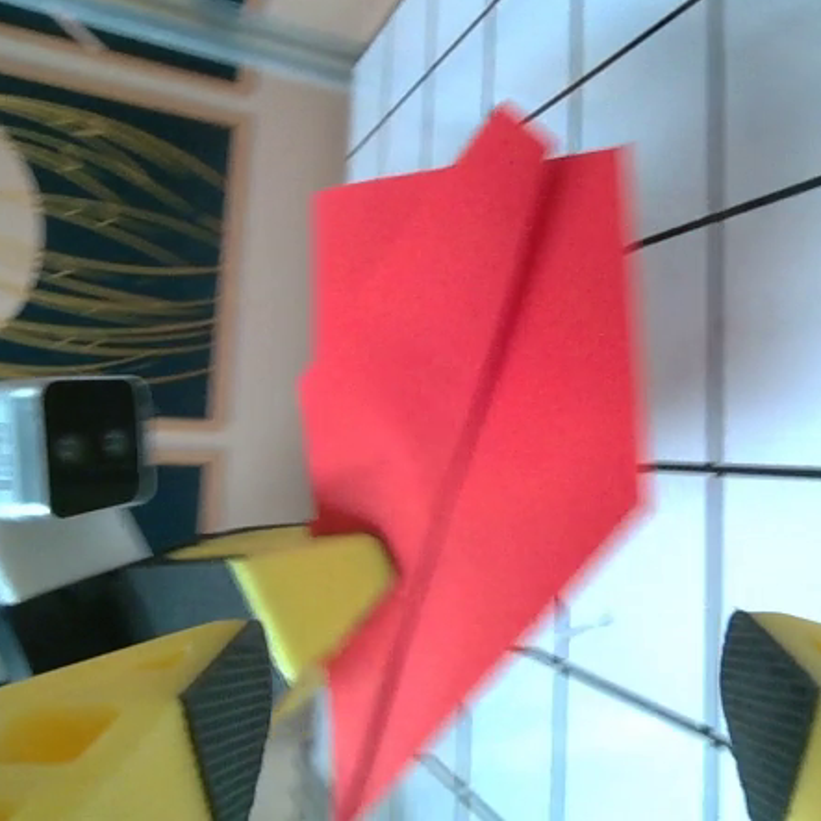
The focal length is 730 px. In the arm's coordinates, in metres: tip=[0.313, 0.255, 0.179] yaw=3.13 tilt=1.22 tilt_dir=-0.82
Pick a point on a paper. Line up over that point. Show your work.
Paper: pixel (480, 377)
Spot straight below the gripper: right of the image
Gap right in the image: about -0.079 m
Gap up in the image: about 0.063 m
Image right, in the arm's axes = (cos(yaw), sin(yaw)) = (cos(3.13), sin(3.13)) = (-1.000, 0.012)
Image up, in the arm's axes = (-sin(yaw), cos(yaw)) = (-0.012, -1.000)
Move = gap right * image right + gap up * image up = -0.079 * (-1.000, 0.012) + 0.063 * (-0.012, -1.000) = (0.078, -0.064) m
New position = tip + move = (0.313, 0.255) + (0.078, -0.064) = (0.391, 0.191) m
Length of the move = sqrt(0.078^2 + (-0.064)^2) = 0.101 m
Lined up already (within 0.02 m)? 0.101 >= 0.02, so no
